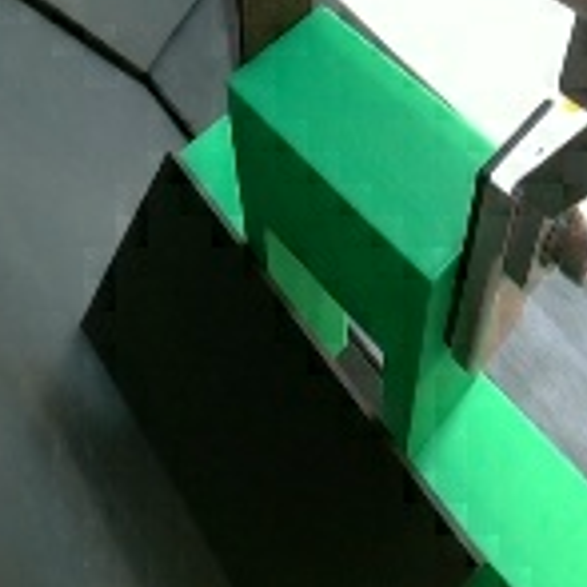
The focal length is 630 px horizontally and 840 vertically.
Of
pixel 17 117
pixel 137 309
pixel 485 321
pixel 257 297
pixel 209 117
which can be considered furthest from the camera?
pixel 209 117

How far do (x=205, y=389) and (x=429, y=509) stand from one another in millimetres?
65

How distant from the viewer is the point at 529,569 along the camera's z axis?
0.143m

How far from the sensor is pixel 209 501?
162mm

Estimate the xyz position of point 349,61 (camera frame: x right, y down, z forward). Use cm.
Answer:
(1.3, -4.0, 14.5)

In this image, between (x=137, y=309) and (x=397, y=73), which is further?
(x=137, y=309)

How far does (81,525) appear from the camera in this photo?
135mm

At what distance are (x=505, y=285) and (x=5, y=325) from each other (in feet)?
0.412

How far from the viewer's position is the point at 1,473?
5.11 inches

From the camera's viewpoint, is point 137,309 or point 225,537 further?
point 137,309

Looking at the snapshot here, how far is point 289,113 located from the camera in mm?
138

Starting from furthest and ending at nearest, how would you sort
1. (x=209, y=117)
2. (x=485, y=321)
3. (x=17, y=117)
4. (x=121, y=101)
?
(x=209, y=117)
(x=121, y=101)
(x=17, y=117)
(x=485, y=321)

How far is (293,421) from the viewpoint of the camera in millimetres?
152

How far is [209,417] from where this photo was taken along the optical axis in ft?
0.542

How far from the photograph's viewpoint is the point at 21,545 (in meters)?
0.120

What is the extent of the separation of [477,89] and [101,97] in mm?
346

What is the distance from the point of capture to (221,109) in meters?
0.507

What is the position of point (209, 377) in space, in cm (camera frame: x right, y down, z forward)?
(-2.2, 1.7, 16.7)

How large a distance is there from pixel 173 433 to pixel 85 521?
0.122 feet

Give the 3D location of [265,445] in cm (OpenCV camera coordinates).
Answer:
(-0.7, 2.9, 15.6)

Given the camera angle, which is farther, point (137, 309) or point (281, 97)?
point (137, 309)

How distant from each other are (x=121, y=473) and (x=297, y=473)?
4.4cm

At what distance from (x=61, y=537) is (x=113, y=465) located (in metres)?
0.029
